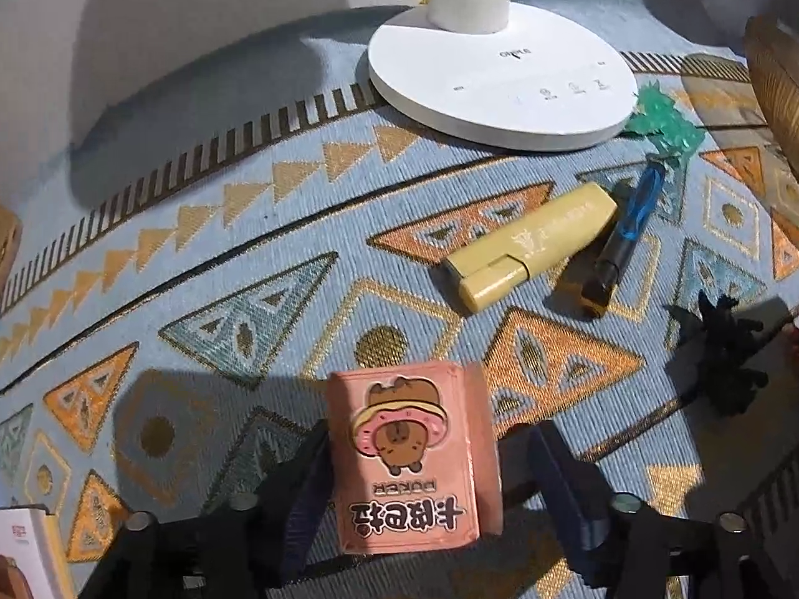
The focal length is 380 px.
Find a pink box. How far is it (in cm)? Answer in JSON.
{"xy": [411, 431], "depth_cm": 10.3}
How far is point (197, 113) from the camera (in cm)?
18.2
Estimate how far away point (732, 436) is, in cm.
12.2
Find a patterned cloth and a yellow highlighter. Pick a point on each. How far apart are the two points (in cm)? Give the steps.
Patterned cloth: pixel (179, 321), depth: about 13.8 cm
Yellow highlighter: pixel (493, 265), depth: about 13.3 cm
Offset in the image plane: about 13.1 cm
Depth offset = 13.8 - 13.3 = 0.5 cm
Straight-line distance = sqrt(offset in the image plane^2 + depth offset^2) = sqrt(13.1^2 + 0.5^2) = 13.1 cm
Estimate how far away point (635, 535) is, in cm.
6.3
